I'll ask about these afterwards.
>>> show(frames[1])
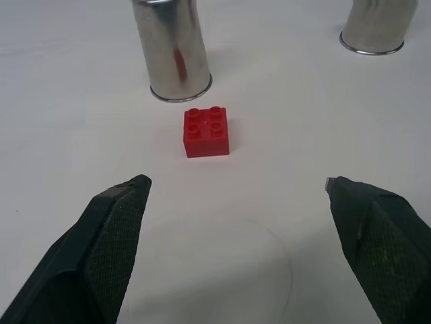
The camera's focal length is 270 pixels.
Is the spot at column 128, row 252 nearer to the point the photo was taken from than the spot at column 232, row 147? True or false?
True
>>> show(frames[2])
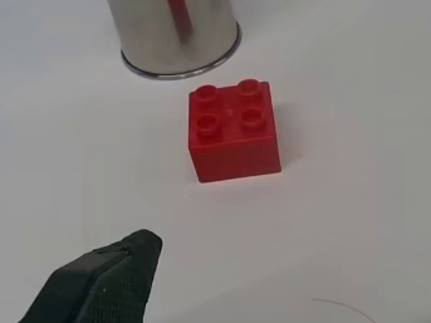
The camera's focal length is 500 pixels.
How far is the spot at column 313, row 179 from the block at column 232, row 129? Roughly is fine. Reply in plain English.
Around 34 mm, point to point.
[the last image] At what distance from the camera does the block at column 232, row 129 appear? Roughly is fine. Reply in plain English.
Around 177 mm.
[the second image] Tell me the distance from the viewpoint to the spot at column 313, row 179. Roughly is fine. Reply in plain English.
About 178 mm.
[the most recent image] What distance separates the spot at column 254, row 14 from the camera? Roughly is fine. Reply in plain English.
I'd say 261 mm.
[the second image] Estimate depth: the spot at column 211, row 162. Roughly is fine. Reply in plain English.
Maybe 179 mm.
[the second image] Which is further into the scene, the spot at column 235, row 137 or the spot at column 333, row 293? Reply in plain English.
That's the spot at column 235, row 137.
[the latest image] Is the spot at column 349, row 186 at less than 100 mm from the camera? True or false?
False
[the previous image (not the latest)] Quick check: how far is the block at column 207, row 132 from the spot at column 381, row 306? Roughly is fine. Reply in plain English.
roughly 138 mm
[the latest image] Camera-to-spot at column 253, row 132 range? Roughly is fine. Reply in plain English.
It's about 174 mm away.
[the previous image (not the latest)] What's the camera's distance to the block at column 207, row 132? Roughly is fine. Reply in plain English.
About 183 mm from the camera.
